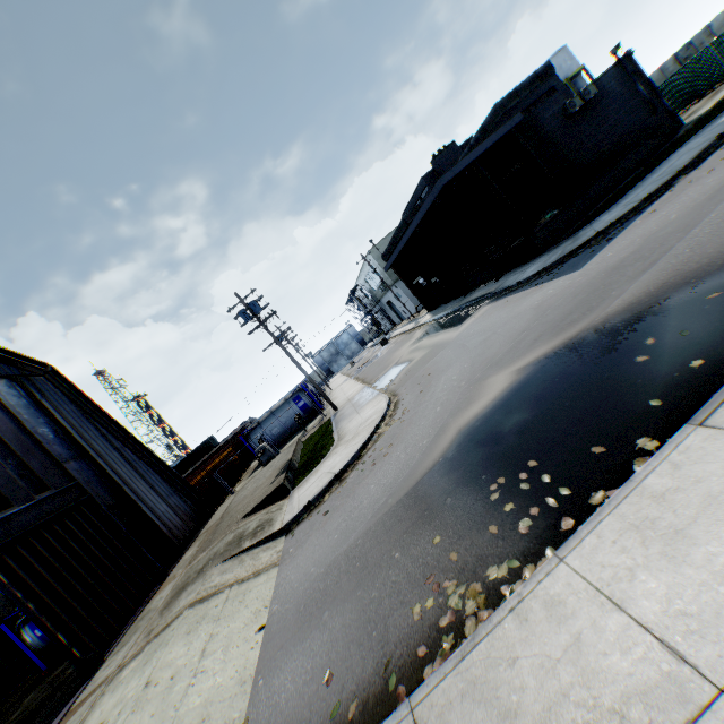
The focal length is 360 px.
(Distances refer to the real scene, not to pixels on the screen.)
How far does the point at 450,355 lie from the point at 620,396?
9.40 meters

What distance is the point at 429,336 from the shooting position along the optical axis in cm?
2317

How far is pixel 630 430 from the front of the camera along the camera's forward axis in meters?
4.32

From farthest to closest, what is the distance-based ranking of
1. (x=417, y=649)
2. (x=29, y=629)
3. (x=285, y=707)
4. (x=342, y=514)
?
(x=29, y=629) → (x=342, y=514) → (x=285, y=707) → (x=417, y=649)

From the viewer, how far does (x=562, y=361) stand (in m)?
7.07

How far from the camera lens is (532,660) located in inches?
110

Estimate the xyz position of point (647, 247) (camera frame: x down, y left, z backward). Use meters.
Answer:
(-2.82, -7.02, -8.89)

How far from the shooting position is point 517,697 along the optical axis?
2658 millimetres

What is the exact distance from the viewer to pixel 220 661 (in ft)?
20.8

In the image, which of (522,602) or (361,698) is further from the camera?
(361,698)

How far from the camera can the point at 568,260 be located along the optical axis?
44.3 ft

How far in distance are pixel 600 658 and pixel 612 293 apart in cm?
771

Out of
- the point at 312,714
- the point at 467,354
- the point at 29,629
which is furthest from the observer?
the point at 29,629

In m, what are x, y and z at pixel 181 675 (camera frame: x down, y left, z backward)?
(5.53, 3.18, -6.38)

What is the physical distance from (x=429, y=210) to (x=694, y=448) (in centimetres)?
2105

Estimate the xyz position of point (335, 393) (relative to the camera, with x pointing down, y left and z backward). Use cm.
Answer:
(306, 262, -3566)

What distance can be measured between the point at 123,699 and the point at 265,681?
11.8ft

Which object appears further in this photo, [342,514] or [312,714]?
[342,514]

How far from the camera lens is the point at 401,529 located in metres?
6.16

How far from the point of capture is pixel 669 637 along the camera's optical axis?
2.33m

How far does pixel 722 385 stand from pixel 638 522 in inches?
81.5

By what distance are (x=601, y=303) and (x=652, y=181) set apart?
9.49m

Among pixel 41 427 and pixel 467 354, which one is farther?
pixel 41 427
